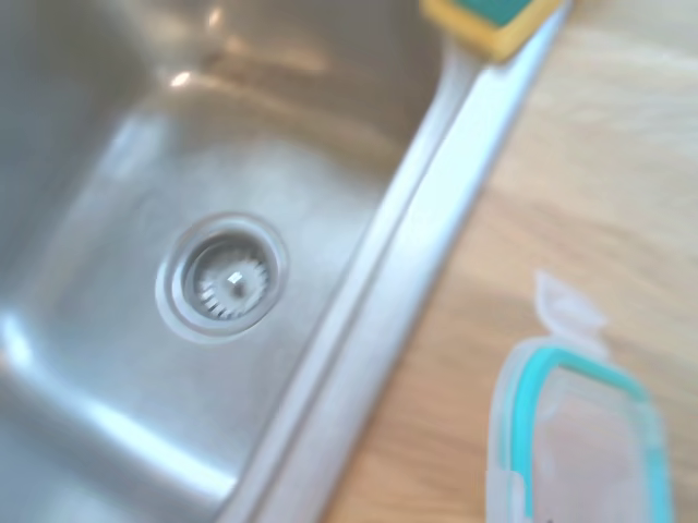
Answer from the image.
What's the depth to pixel [557, 430]?
A. 122 cm
B. 14 cm
C. 60 cm
D. 29 cm
D.
Is the separation between pixel [448, 452] and the camera under 40 cm?
A. No
B. Yes
B.
Let me know the depth of pixel [663, 498].
A. 15 cm
B. 28 cm
C. 8 cm
B.
